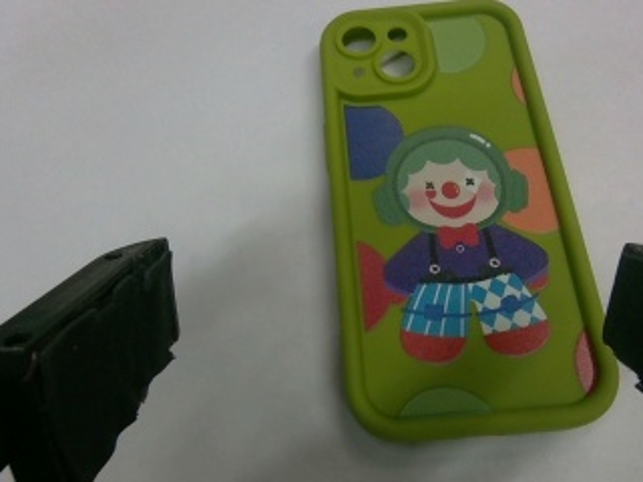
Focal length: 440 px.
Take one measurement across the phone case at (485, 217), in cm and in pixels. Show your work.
Real size ~ 7.4 cm
Opposite edges: (335, 229), (573, 210)
Size in the image = sqrt((573 - 335)**2 + (229 - 210)**2) = 239 px
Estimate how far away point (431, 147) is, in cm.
14.6
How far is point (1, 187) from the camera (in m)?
0.163
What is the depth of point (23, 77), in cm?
18.0
